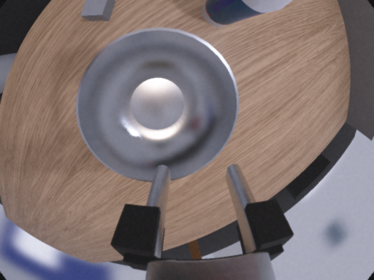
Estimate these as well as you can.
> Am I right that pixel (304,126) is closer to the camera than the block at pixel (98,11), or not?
No
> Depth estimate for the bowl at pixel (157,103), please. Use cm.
18.2cm
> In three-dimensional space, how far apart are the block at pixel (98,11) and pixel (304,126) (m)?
0.454m
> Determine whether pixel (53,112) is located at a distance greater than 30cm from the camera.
No
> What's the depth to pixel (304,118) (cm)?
26.6cm
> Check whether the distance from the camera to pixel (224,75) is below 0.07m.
No
